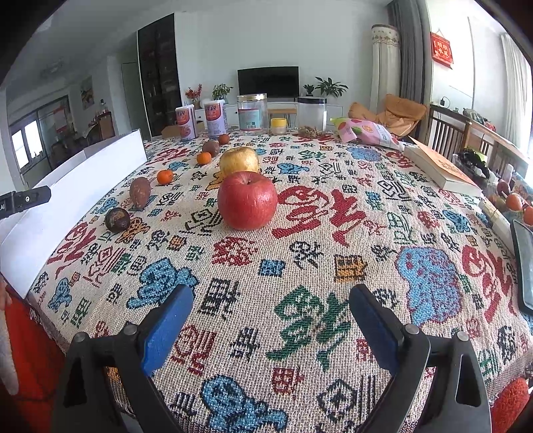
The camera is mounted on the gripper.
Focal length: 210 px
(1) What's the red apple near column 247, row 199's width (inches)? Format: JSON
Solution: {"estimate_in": 2.5}
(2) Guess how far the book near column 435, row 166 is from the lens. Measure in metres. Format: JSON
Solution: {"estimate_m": 0.317}
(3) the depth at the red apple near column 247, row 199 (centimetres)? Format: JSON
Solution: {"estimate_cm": 19.6}
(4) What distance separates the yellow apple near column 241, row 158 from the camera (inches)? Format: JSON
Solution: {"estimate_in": 11.3}
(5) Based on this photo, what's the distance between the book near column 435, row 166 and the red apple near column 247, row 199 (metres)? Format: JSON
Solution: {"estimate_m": 0.410}
